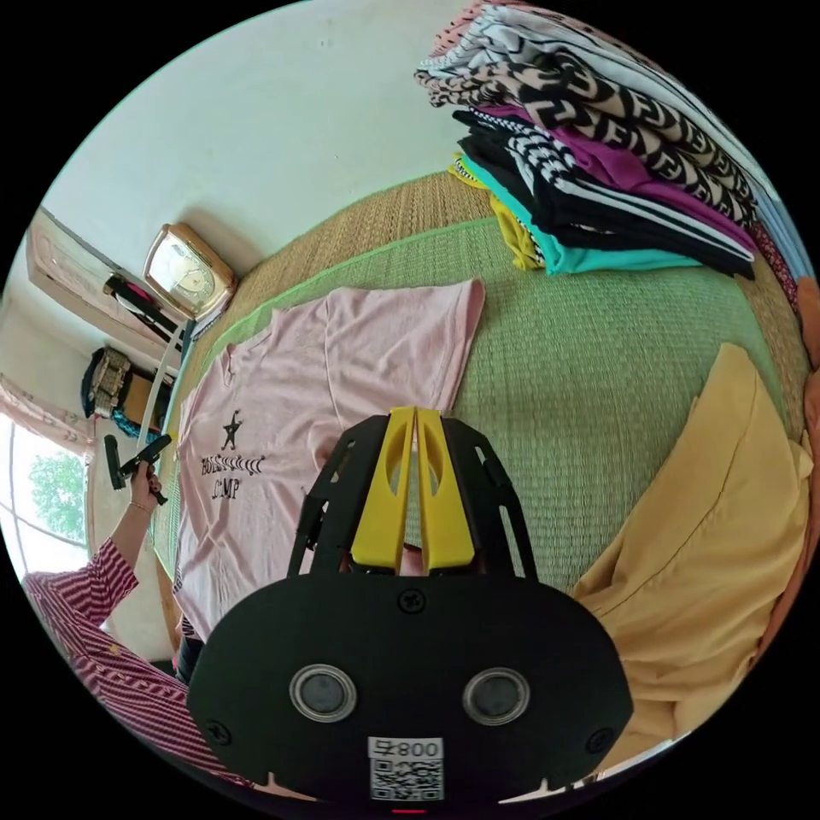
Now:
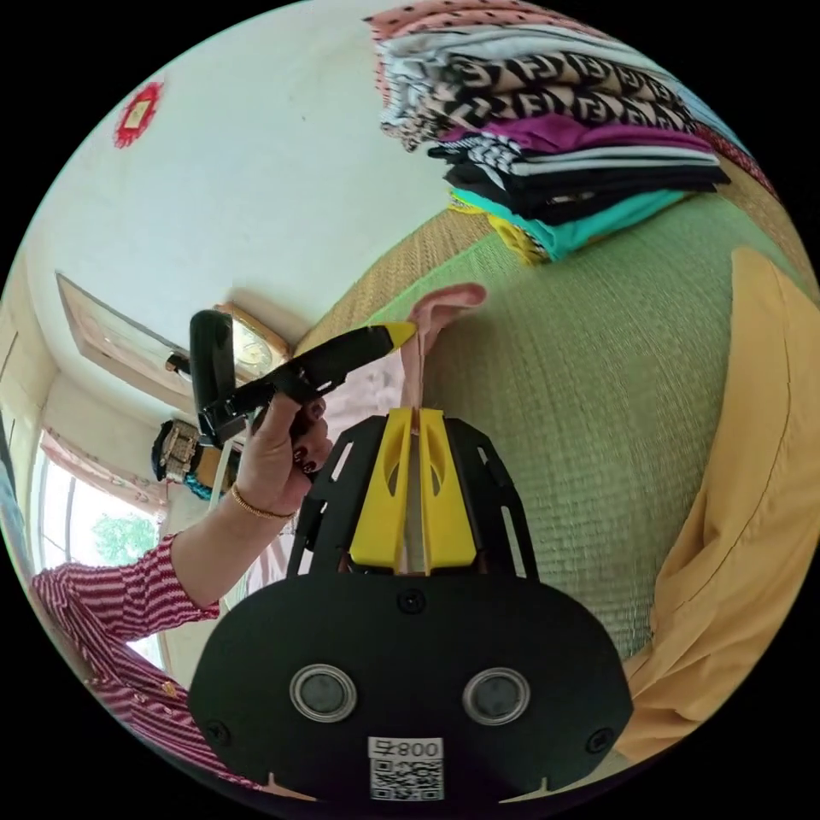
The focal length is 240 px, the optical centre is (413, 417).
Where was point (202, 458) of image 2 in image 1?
[129, 390]
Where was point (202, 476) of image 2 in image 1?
[129, 410]
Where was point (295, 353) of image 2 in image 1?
[240, 285]
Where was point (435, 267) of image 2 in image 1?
[417, 232]
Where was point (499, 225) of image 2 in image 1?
[500, 212]
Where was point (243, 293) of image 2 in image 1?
[195, 212]
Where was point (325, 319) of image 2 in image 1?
[279, 254]
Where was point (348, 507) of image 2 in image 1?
on the gripper
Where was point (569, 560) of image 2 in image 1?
hidden
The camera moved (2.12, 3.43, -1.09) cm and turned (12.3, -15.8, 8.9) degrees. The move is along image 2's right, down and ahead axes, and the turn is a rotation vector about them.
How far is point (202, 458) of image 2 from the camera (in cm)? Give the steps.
Match in image 1: (129, 390)
Lens distortion: too large to triangulate
Depth: about 155.7 cm
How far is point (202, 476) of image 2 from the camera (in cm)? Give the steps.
Match in image 1: (129, 410)
Lens distortion: too large to triangulate
Depth: about 152.4 cm
